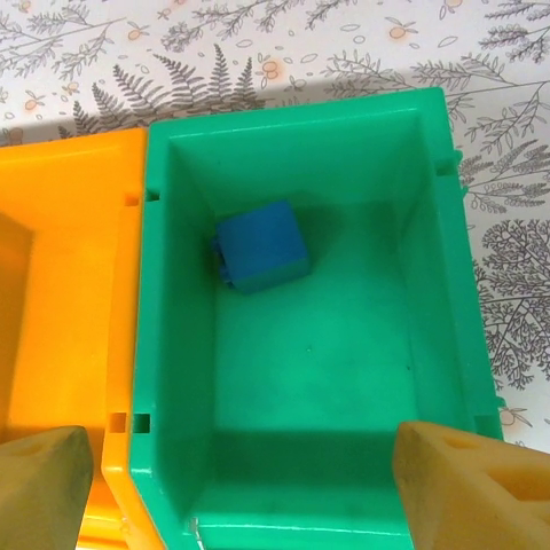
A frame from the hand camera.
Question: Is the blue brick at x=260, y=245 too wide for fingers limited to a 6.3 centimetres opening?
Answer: No.

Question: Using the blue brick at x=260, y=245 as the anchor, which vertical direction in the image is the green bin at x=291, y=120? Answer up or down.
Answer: Up.

